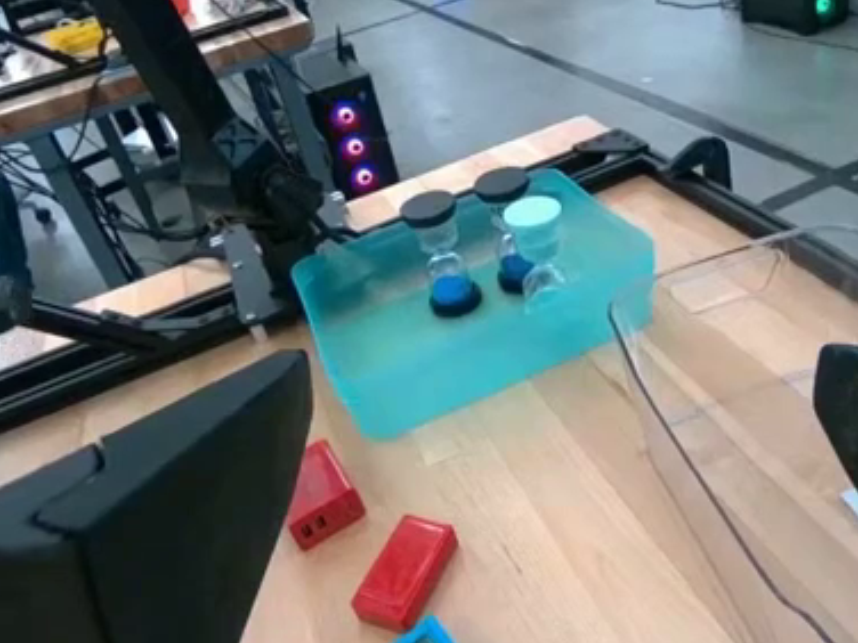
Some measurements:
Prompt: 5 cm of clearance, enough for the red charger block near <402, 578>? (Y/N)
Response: Y

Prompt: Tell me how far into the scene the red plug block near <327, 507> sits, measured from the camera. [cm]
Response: About 45.5 cm from the camera.

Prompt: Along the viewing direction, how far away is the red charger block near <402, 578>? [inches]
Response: I'd say 16.1 in.

